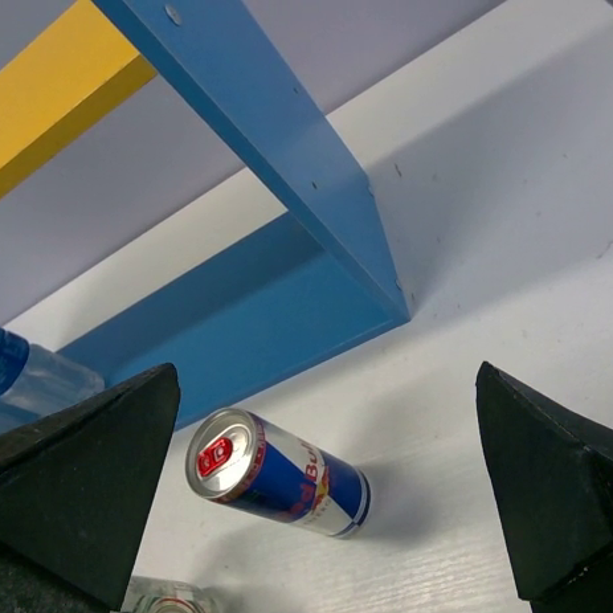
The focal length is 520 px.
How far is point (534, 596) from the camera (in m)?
0.102
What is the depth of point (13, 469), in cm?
7.9
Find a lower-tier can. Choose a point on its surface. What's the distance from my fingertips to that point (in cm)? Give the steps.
Where the fingertips would meet: pixel (324, 380), depth ≈ 14.9 cm
Lower-tier can: pixel (250, 466), depth ≈ 27.3 cm
Forward = object depth − fingertip depth = 27.3 − 14.9 = 12.4 cm
Right of the fingertips ≈ -4.3 cm
Down from the fingertips ≈ 6.1 cm
Distance = √(forward² + right² + down²) = √(12.4² + (-4.3)² + 6.1²) = 14.5 cm
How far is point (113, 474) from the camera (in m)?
0.110
